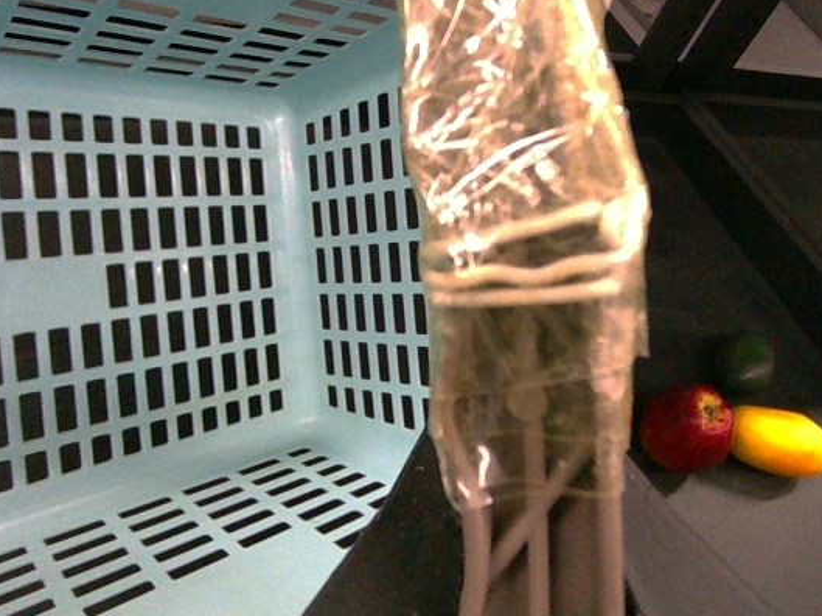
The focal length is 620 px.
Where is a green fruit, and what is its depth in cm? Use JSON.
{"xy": [748, 361], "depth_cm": 66.3}
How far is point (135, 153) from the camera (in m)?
0.312
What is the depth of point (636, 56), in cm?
94.8
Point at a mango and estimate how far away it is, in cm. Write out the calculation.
Pixel: (782, 441)
Edge pixels: (777, 474), (788, 411)
Apparent span = √((788 - 777)² + (474 - 411)²) = 64 px
Actual span ≈ 6.2 cm
Depth = focal length × actual span / apparent span = 620 × 6.2 / 64 = 60.1 cm
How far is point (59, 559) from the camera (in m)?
0.262
